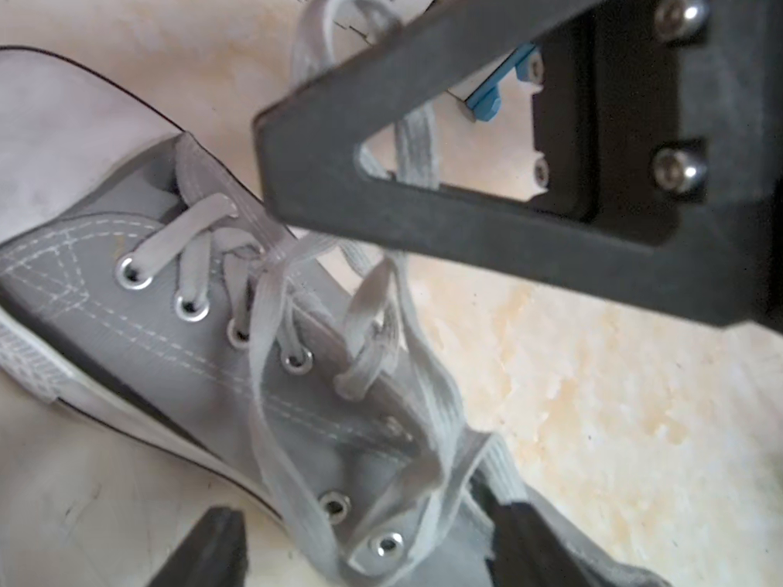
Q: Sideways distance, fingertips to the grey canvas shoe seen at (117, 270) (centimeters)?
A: 6.3 cm left.
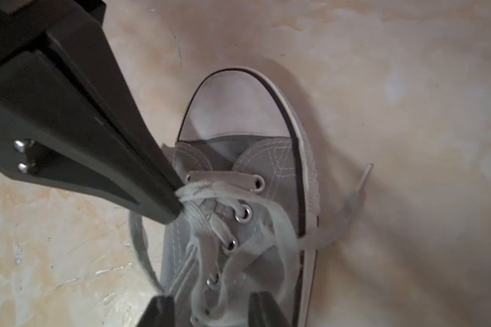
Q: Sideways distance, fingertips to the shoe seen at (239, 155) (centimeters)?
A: 1.7 cm right.
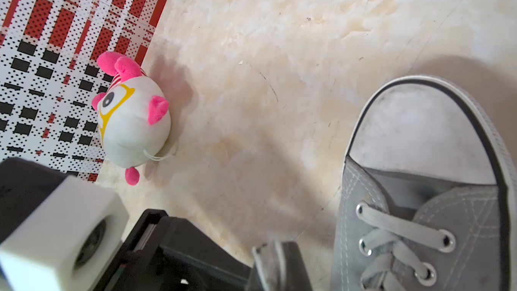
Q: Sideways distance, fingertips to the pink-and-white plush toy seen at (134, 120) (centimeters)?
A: 18.6 cm left.
